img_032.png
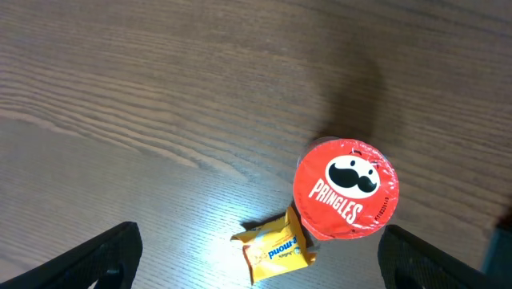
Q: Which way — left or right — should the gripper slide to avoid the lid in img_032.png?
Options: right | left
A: left
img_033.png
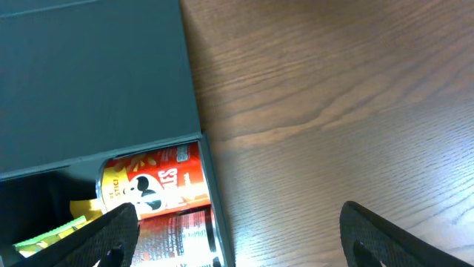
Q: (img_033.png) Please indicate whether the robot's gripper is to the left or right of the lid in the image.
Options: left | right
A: right
